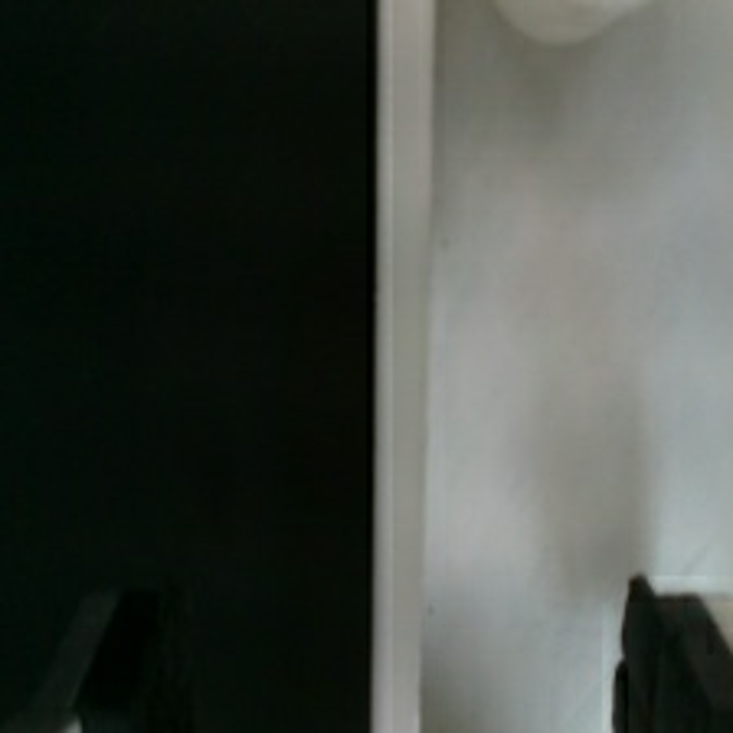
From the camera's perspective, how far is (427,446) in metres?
0.097

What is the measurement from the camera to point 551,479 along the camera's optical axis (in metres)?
0.094

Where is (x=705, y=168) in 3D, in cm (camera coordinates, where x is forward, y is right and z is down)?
(8.4, 5.4, -1.8)

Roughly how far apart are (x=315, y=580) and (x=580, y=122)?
2.68 inches

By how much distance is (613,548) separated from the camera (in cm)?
9.4

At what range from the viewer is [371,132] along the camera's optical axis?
0.092m

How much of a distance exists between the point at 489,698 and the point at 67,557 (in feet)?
0.292

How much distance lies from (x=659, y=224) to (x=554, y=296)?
0.058ft

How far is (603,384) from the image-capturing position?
0.091 m

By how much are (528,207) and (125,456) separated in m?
0.082

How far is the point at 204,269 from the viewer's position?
0.098m

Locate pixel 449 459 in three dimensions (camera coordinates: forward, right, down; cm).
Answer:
(9.6, 1.5, 1.0)

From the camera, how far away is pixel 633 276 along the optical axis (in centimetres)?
8.8

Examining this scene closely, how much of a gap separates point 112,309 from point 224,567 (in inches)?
1.42

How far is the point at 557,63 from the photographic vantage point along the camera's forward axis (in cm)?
8.5

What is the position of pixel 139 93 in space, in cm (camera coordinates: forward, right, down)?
(9.5, -4.2, -2.7)

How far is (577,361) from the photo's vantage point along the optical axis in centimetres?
9.1
